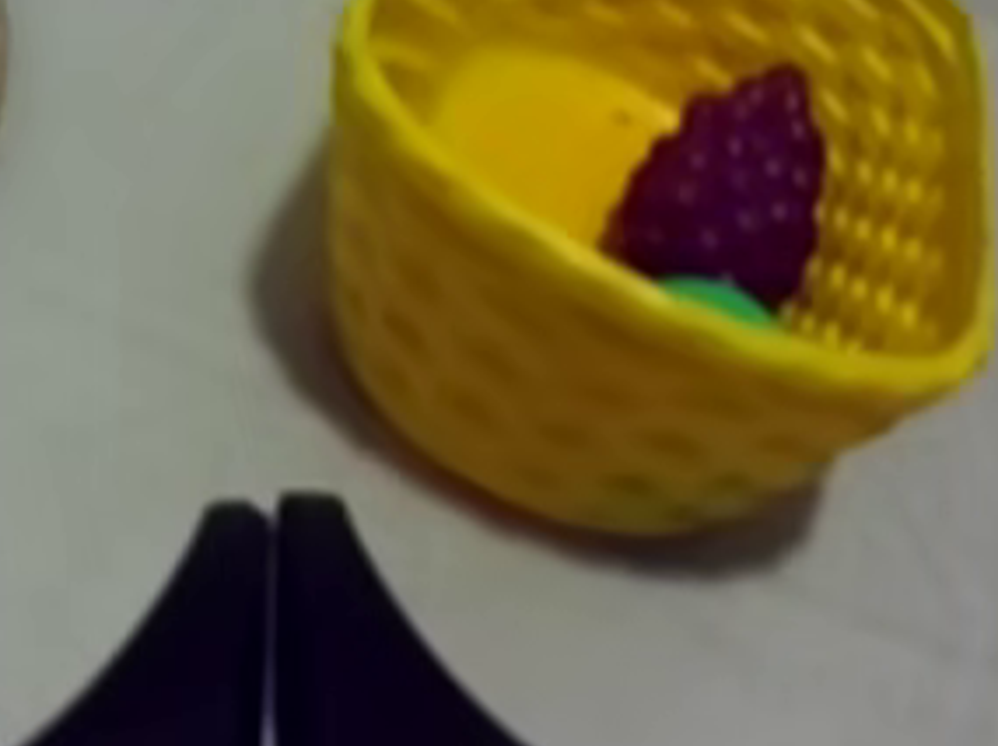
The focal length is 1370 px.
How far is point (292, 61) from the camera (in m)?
0.450
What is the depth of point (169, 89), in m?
0.427
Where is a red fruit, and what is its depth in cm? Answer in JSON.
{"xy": [716, 218], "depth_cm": 39.0}
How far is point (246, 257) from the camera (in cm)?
39.1
